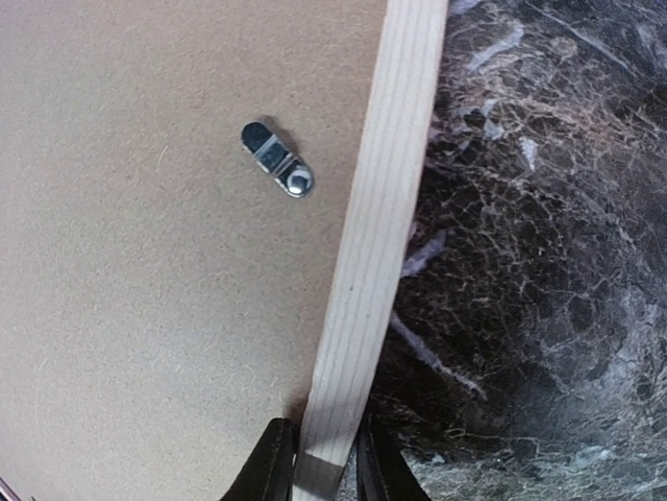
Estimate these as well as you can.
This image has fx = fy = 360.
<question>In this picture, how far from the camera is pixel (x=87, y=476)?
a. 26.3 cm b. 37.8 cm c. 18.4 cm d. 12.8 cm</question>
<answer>d</answer>
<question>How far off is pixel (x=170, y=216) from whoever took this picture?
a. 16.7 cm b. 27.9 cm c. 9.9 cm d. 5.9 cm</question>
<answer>c</answer>
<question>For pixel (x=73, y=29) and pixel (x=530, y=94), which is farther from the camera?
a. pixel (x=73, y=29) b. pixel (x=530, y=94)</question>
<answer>a</answer>
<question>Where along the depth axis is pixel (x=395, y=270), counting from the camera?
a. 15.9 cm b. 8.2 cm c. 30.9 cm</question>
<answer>b</answer>
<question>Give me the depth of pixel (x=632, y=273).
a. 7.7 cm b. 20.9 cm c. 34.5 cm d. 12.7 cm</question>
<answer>a</answer>
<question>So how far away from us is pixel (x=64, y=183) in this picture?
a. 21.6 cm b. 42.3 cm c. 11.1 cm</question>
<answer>c</answer>
